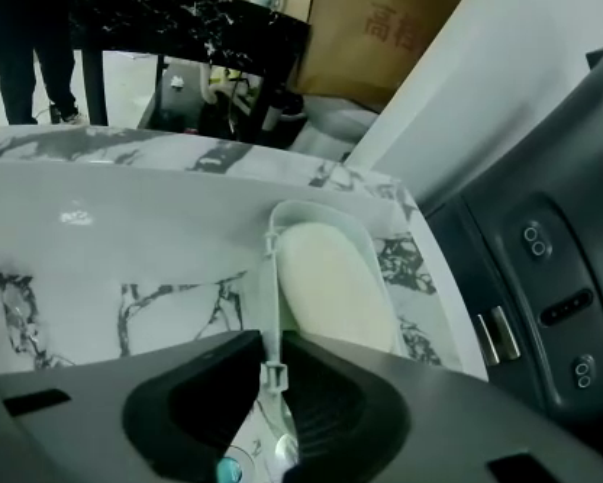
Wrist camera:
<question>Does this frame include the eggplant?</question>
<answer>Nope.</answer>
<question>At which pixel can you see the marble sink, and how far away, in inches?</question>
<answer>x=89, y=231, 4.0in</answer>
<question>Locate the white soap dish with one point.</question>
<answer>x=323, y=276</answer>
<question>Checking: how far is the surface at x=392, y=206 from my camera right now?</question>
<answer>~6.3in.</answer>
